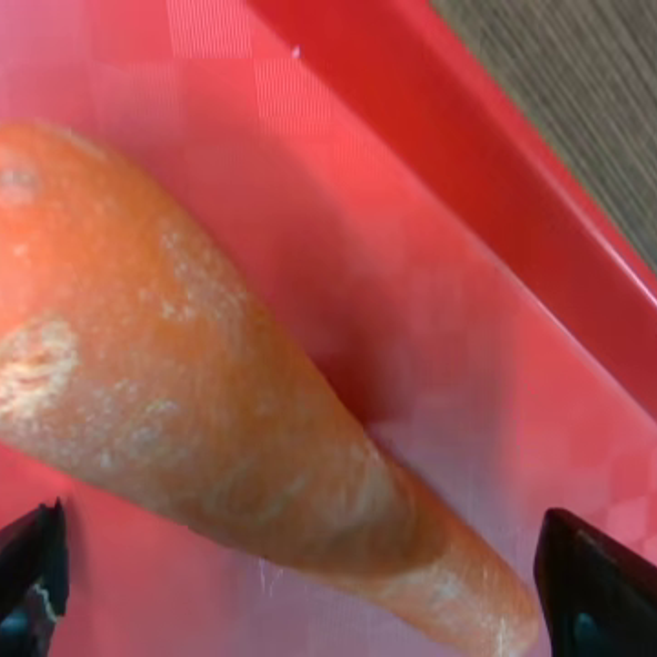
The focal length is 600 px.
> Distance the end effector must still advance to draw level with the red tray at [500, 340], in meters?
0.04
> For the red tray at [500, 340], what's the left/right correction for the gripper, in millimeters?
right 41
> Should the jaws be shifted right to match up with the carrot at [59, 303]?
no
